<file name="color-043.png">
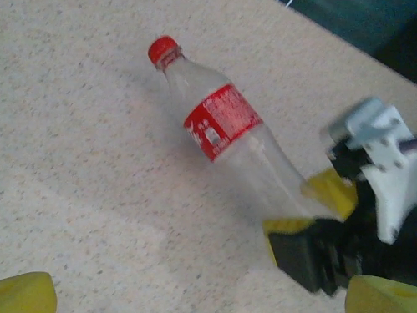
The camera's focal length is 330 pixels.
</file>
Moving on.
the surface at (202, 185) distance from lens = 346 millimetres
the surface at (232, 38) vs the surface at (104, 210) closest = The surface at (104, 210)
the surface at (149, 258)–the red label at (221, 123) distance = 139 millimetres
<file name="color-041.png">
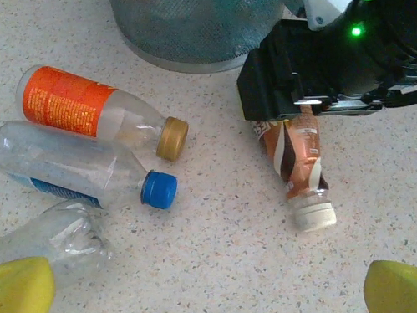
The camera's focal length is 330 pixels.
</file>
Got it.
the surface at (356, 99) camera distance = 239 millimetres
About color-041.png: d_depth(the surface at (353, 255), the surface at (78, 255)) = 54 millimetres
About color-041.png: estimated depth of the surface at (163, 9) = 306 millimetres
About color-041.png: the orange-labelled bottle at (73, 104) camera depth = 286 millimetres
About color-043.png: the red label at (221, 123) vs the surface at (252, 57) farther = The surface at (252, 57)
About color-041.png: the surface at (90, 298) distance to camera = 264 millimetres
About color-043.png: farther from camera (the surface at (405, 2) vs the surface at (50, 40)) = The surface at (405, 2)
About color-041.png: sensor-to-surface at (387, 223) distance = 299 millimetres
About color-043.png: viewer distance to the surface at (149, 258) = 292 millimetres
